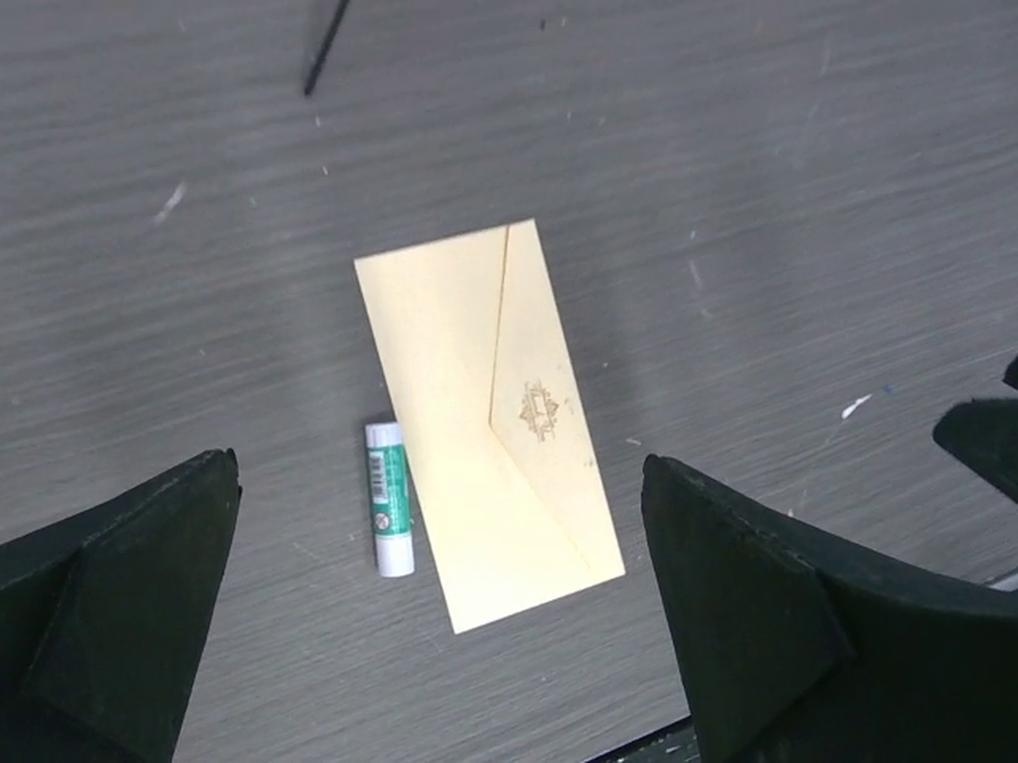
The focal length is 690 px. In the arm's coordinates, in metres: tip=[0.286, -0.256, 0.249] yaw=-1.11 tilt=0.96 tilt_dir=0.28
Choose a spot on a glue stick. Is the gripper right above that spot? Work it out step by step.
Glue stick: at (387, 461)
Spot straight below the gripper: (335, 444)
Error right in the picture ≈ 0.026 m
Error up in the picture ≈ -0.009 m
Picture right, in the arm's axes = (cos(yaw), sin(yaw)) = (cos(-1.11), sin(-1.11)) = (0.445, -0.896)
Picture up, in the arm's axes = (-sin(yaw), cos(yaw)) = (0.896, 0.445)
Move = error right * picture right + error up * picture up = 0.026 * (0.445, -0.896) + (-0.009) * (0.896, 0.445) = (0.004, -0.027) m
New position = tip + move = (0.286, -0.256) + (0.004, -0.027) = (0.290, -0.283) m
Distance to move = sqrt(0.004^2 + (-0.027)^2) = 0.027 m
Lined up (within 0.02 m)? 0.027 >= 0.02, so no
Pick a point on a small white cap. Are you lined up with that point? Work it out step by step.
Small white cap: at (392, 544)
Spot straight below the gripper: (335, 444)
Error right in the picture ≈ 0.028 m
Error up in the picture ≈ -0.053 m
Picture right, in the arm's axes = (cos(yaw), sin(yaw)) = (cos(-1.11), sin(-1.11)) = (0.445, -0.896)
Picture up, in the arm's axes = (-sin(yaw), cos(yaw)) = (0.896, 0.445)
Move = error right * picture right + error up * picture up = 0.028 * (0.445, -0.896) + (-0.053) * (0.896, 0.445) = (-0.035, -0.049) m
New position = tip + move = (0.286, -0.256) + (-0.035, -0.049) = (0.251, -0.305) m
Distance to move = sqrt((-0.035)^2 + (-0.049)^2) = 0.060 m
Lined up (within 0.02 m)? 0.060 >= 0.02, so no
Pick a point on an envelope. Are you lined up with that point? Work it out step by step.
Envelope: at (457, 293)
Spot straight below the gripper: (335, 444)
Error right in the picture ≈ 0.067 m
Error up in the picture ≈ 0.086 m
Picture right, in the arm's axes = (cos(yaw), sin(yaw)) = (cos(-1.11), sin(-1.11)) = (0.445, -0.896)
Picture up, in the arm's axes = (-sin(yaw), cos(yaw)) = (0.896, 0.445)
Move = error right * picture right + error up * picture up = 0.067 * (0.445, -0.896) + 0.086 * (0.896, 0.445) = (0.107, -0.022) m
New position = tip + move = (0.286, -0.256) + (0.107, -0.022) = (0.393, -0.278) m
Distance to move = sqrt(0.107^2 + (-0.022)^2) = 0.109 m
Lined up (within 0.02 m)? 0.109 >= 0.02, so no
